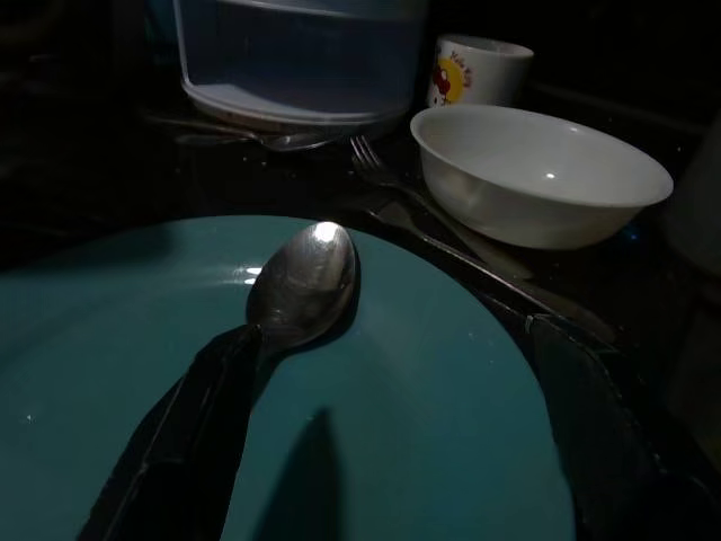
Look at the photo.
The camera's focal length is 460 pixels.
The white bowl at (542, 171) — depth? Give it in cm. 31.9 cm
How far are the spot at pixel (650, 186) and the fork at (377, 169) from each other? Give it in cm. 16.7 cm
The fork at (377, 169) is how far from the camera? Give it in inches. 12.7 in
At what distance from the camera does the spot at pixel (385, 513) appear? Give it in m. 0.118 m
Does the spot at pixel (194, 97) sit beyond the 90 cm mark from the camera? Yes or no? no
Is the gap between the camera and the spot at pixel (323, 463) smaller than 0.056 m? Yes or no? no
